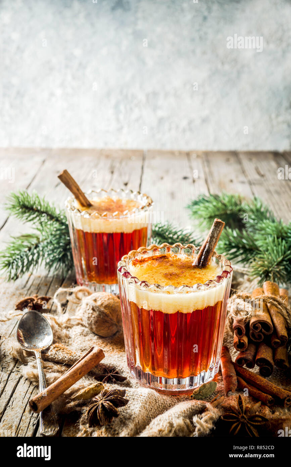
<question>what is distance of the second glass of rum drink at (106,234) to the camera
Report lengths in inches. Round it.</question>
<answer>The camera is 23 in from the second glass of rum drink at (106,234).</answer>
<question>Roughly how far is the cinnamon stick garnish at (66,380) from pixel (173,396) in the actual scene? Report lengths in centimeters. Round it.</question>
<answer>8 cm or so.</answer>
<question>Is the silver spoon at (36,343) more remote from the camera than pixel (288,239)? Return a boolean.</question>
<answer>False</answer>
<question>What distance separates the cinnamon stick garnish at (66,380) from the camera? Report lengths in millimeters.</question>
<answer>Roughly 473 mm.</answer>
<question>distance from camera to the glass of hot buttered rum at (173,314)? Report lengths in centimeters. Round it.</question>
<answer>Estimated at 46 cm.</answer>
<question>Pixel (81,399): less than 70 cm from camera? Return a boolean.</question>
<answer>True</answer>
